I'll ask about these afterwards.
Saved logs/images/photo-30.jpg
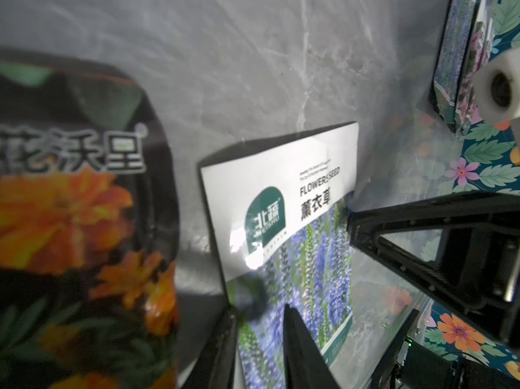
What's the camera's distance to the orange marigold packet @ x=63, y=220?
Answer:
Maybe 54 mm.
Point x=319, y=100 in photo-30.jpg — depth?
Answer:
Estimated at 112 mm.
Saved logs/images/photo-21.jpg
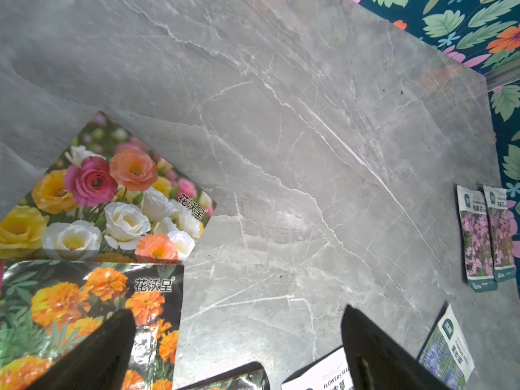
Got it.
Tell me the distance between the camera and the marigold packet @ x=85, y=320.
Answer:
140 mm or so.
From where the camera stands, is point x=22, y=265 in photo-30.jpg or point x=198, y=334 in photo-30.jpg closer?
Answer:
Point x=22, y=265 in photo-30.jpg is closest.
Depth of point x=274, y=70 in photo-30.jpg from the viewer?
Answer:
Maybe 90 mm.
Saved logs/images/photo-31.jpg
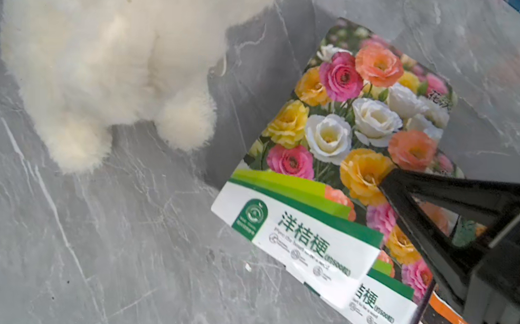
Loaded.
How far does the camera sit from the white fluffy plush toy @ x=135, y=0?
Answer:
The depth is 99 mm.
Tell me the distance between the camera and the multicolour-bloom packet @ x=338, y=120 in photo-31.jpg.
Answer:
It's roughly 270 mm from the lens.
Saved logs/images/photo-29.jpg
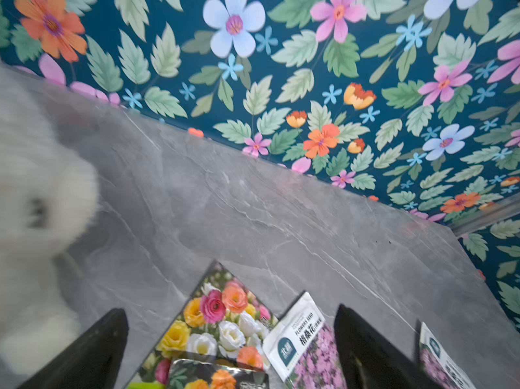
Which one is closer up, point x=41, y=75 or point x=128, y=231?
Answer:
Point x=128, y=231 is in front.
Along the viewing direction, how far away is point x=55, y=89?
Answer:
Around 321 mm.
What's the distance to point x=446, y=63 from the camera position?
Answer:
That's 401 mm.
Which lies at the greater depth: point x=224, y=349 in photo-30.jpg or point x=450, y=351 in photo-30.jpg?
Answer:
Farther: point x=450, y=351 in photo-30.jpg
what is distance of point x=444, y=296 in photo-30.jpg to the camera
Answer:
It's 115 mm away.
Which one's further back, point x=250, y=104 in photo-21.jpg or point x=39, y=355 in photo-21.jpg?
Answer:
Point x=250, y=104 in photo-21.jpg is further.
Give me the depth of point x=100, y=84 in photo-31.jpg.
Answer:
Maybe 106 mm.
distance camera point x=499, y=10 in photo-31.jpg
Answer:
457 mm.
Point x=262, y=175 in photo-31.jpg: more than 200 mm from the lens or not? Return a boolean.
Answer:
true
